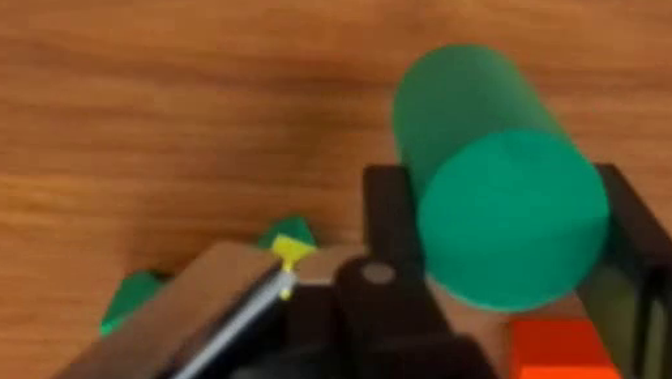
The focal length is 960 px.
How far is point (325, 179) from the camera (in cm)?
28.0
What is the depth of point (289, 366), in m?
0.117
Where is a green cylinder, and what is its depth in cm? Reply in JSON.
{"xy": [506, 186], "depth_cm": 14.4}
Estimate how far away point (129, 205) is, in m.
0.287
